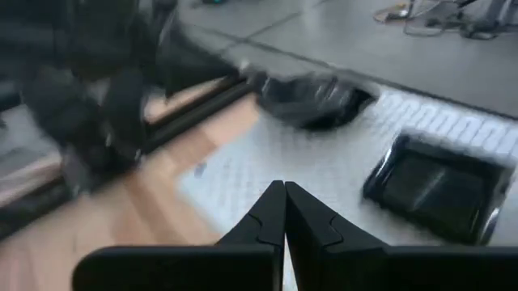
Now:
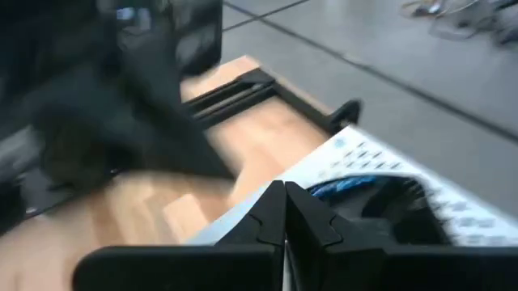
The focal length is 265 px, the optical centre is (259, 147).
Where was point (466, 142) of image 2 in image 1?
hidden
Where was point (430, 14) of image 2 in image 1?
[400, 18]
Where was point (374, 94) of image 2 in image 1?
hidden
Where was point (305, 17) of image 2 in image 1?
[286, 34]
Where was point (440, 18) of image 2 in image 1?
[410, 20]
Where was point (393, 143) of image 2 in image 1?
hidden
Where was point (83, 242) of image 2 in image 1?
[123, 207]
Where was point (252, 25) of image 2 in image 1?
[238, 48]
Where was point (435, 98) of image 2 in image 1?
[415, 90]
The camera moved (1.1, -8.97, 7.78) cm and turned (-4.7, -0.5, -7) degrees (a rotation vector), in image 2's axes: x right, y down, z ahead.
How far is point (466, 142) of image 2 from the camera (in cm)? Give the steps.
Match in image 1: hidden, so can't triangulate
Depth ≈ 142.0 cm
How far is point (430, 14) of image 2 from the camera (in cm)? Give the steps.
Match in image 1: (400, 18)
Lens distortion: small
Corrected for the turn = (400, 18) rotated by (4.7, 0.5, 7) degrees = (426, 9)
Shift in y = 9 − 14 = -5 px, too small to triangulate
Depth ≈ 248.5 cm
